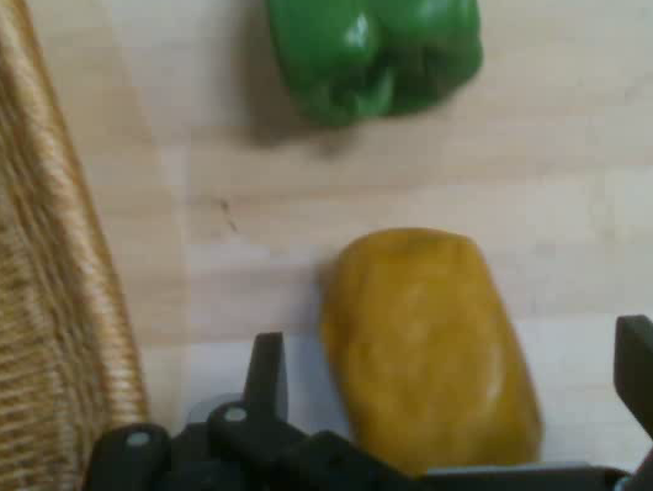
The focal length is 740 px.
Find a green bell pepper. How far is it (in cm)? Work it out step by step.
Position in the image: (371, 20)
Edge pixels: (268, 31), (478, 8)
Span in pixels = √((478 - 268)² + (31 - 8)²) = 211 px
Physical span ≈ 6.1 cm
Depth = focal length × physical span / span in pixels = 740 × 6.1 / 211 = 21.4 cm
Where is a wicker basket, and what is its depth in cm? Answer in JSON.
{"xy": [3, 297], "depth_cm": 26.5}
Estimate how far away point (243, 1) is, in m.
0.28
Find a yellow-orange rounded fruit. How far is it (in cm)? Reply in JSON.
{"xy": [428, 343], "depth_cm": 21.3}
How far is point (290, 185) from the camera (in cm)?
27.0
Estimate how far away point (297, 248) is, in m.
0.27
